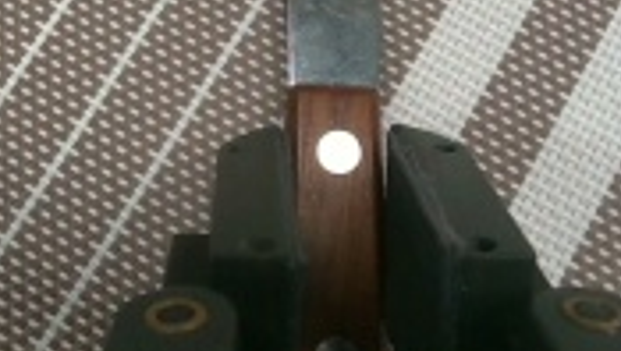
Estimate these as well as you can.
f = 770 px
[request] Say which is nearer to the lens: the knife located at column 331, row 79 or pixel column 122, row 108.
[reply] the knife located at column 331, row 79
